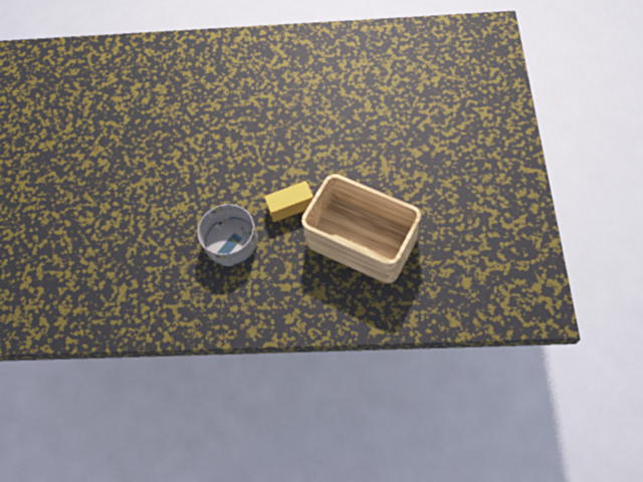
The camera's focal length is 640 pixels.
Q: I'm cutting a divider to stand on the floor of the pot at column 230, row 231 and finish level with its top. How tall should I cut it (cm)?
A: 4.9 cm
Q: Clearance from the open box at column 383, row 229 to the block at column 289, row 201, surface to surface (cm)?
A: 1.8 cm
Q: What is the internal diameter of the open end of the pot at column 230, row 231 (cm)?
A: 9.7 cm
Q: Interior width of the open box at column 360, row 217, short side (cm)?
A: 10.7 cm
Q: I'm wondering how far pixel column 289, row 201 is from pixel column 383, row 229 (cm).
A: 17.7 cm
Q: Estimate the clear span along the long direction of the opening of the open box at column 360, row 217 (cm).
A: 17.0 cm
